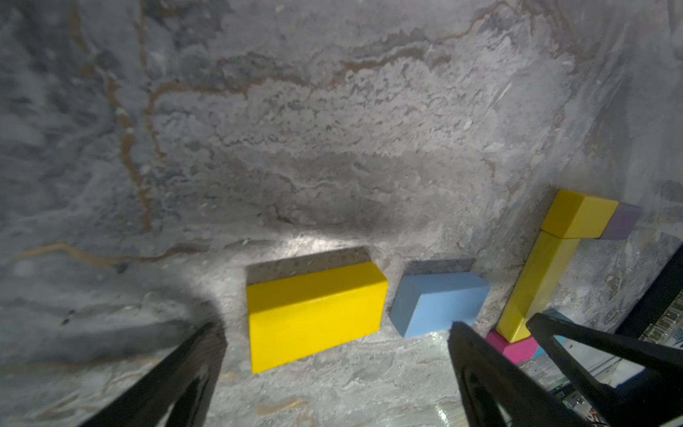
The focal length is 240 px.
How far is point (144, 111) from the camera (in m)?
0.067
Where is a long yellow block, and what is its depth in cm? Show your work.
Position in the image: (580, 214)
Opposite edges: (574, 238), (584, 194)
Size in pixels = √((584 − 574)² + (238 − 194)²) = 45 px
Actual size ≈ 3.2 cm
Distance = focal length × actual size ÷ size in pixels = 240 × 3.2 ÷ 45 = 17.1 cm
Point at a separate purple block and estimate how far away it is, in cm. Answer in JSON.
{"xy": [620, 223], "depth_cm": 19.7}
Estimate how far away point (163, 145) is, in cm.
7.1
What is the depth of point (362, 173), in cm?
10.1
